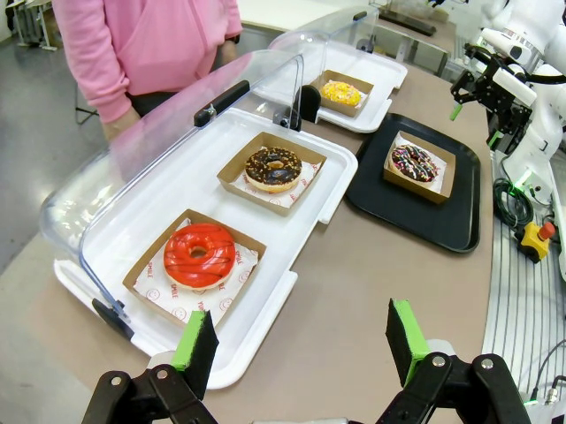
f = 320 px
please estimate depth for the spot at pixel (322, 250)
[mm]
Approx. 467 millimeters
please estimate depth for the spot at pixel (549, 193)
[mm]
Approx. 755 millimeters
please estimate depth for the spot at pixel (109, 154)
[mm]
Approx. 278 millimeters
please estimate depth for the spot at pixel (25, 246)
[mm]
Approx. 1280 millimeters
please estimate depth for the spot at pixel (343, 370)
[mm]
Approx. 358 millimeters
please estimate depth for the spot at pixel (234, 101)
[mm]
Approx. 339 millimeters
